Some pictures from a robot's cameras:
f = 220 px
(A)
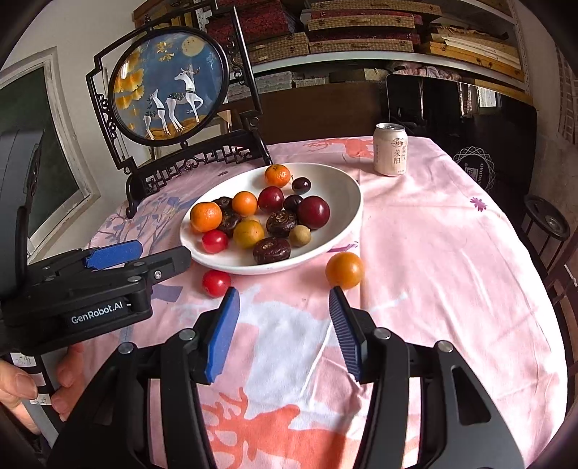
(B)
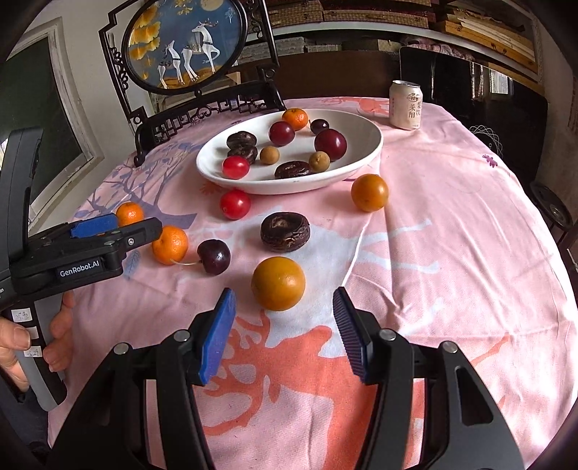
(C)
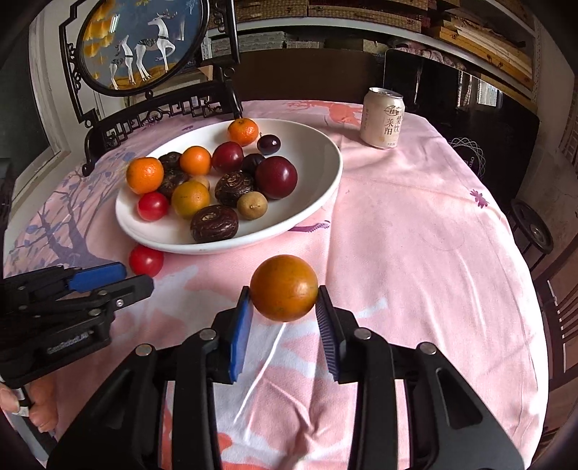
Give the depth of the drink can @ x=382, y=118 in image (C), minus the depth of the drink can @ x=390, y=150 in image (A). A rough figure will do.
-65 millimetres
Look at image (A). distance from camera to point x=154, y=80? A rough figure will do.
Around 352 millimetres
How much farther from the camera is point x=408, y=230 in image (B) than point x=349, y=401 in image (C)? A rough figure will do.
78 millimetres
